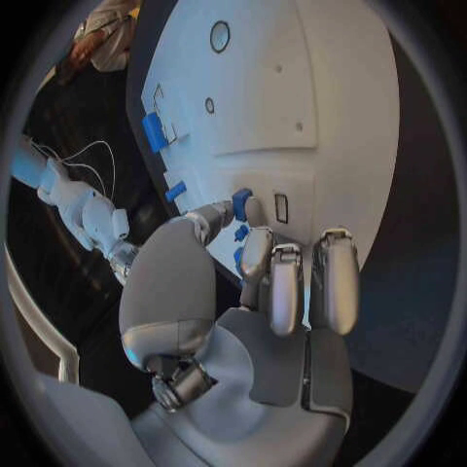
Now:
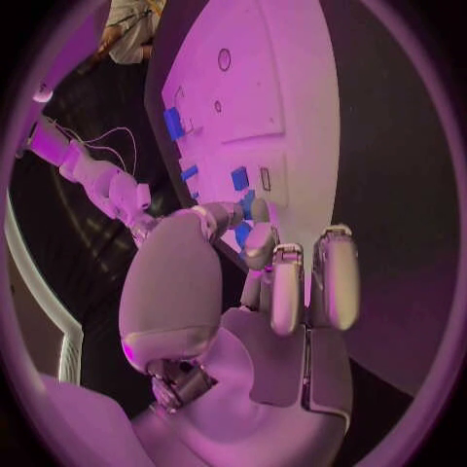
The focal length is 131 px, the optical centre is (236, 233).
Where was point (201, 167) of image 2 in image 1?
[190, 185]
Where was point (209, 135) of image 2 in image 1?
[198, 146]
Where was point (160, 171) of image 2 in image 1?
[145, 186]
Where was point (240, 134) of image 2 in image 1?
[245, 145]
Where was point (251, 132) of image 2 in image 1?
[263, 143]
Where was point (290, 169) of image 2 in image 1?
[320, 199]
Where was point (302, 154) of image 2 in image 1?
[340, 180]
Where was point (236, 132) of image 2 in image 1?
[239, 142]
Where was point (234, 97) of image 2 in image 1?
[236, 90]
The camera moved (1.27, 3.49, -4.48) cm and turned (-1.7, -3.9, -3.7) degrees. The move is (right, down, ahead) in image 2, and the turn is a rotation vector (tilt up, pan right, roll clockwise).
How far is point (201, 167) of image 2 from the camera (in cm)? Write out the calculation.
Same point in image 1: (190, 185)
Lens distortion: too large to triangulate
Estimated depth ≈ 26.0 cm
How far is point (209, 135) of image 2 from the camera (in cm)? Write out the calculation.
Same point in image 1: (198, 146)
Lens distortion: too large to triangulate
Estimated depth ≈ 19.8 cm
